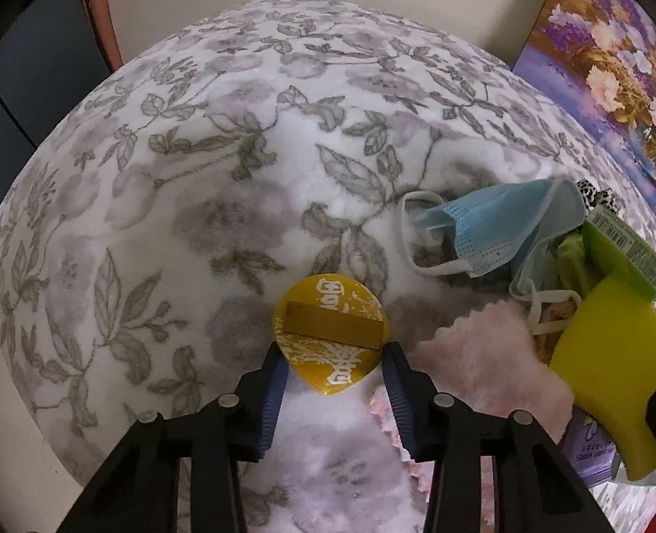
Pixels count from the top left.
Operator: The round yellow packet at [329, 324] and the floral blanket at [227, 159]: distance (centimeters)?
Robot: 12.7
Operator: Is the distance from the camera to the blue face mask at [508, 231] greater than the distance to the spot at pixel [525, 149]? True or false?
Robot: False.
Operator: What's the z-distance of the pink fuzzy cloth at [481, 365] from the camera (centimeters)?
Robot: 9.3
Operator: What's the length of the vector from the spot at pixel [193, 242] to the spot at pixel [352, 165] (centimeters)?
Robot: 10.8
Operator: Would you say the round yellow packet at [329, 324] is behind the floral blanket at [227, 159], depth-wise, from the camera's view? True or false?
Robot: False.
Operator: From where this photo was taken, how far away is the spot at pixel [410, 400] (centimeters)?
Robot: 7.8
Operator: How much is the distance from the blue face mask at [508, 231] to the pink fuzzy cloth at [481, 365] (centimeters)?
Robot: 7.6
